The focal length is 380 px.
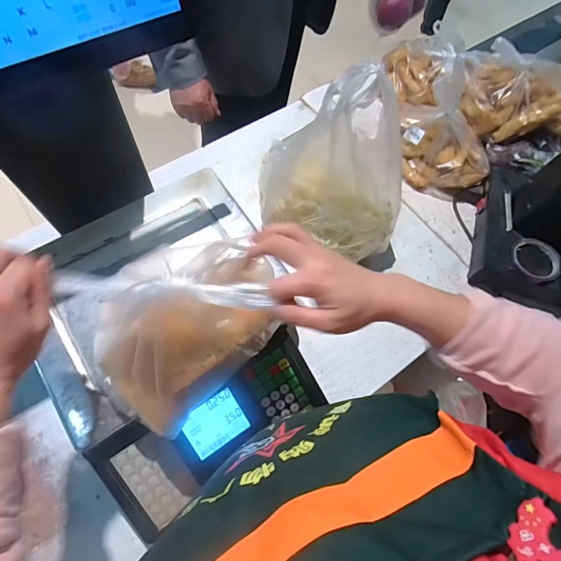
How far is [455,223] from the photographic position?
0.80m

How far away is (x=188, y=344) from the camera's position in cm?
40.2

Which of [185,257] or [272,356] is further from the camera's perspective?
[272,356]

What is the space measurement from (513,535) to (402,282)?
21.7cm

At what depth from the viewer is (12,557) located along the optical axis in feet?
0.96

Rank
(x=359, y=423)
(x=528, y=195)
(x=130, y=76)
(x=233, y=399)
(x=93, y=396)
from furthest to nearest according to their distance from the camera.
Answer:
(x=130, y=76)
(x=528, y=195)
(x=233, y=399)
(x=93, y=396)
(x=359, y=423)

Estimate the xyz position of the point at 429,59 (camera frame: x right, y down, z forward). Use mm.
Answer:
(342, -509, 883)

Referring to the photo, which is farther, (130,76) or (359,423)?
(130,76)

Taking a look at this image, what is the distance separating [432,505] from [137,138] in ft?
6.86

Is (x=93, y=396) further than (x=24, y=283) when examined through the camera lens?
Yes

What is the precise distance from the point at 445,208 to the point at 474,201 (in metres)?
0.06

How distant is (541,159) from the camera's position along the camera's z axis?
771mm

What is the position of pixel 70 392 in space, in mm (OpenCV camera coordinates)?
(-266, 142, 490)

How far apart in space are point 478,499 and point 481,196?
709mm

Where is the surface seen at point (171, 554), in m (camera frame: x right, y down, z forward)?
(-0.078, 0.198, 0.279)

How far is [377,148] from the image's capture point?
0.58m

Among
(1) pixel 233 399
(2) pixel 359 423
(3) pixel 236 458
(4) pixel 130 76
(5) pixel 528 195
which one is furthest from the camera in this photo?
(4) pixel 130 76

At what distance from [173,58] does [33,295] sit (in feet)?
2.10

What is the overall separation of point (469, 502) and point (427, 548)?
40mm

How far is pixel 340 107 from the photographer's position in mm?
519

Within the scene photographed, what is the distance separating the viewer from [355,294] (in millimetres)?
342

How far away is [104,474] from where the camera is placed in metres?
0.50

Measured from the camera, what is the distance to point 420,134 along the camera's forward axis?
785 mm
